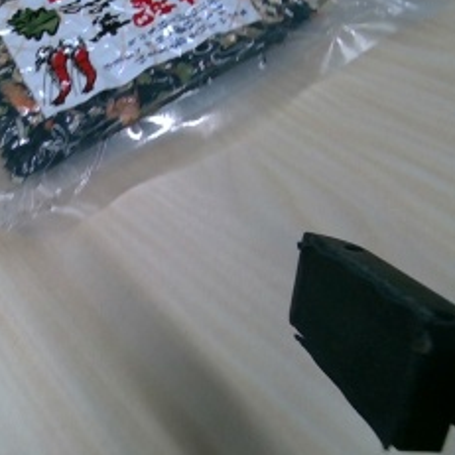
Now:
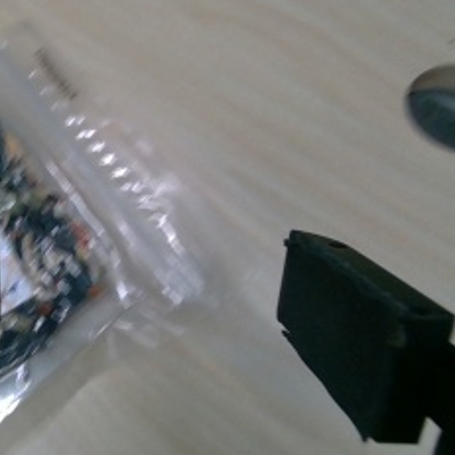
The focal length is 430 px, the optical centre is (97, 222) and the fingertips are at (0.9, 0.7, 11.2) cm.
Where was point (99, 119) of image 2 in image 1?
out of view
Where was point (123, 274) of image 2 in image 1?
out of view
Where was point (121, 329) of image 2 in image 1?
[345, 31]
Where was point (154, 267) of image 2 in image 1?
out of view
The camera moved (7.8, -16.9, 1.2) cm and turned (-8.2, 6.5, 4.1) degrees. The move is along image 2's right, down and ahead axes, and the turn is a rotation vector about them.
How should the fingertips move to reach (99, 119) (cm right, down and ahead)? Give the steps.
Match in image 1: out of view, so can't triangulate
Estimated depth: about 22.0 cm
Right of the camera = (x - centre x) * depth / focal length = (99 - 97) * 22.0 / 430 = 0.1 cm
Down from the camera = (y - centre y) * depth / focal length = (119 - 222) * 22.0 / 430 = -5.3 cm
Offset = (right, down, depth) - fingertips = (0.1, -5.3, 22.0) - (0.9, 0.7, 11.2) = (-0.8, -6.0, 10.8) cm
Between the fingers? no
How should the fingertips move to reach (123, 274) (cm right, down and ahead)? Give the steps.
Match in image 1: out of view, so can't triangulate
Estimated depth: about 19.1 cm
Right of the camera = (x - centre x) * depth / focal length = (123 - 97) * 19.1 / 430 = 1.2 cm
Down from the camera = (y - centre y) * depth / focal length = (274 - 222) * 19.1 / 430 = 2.3 cm
Offset = (right, down, depth) - fingertips = (1.2, 2.3, 19.1) - (0.9, 0.7, 11.2) = (0.3, 1.6, 7.9) cm
Between the fingers? no
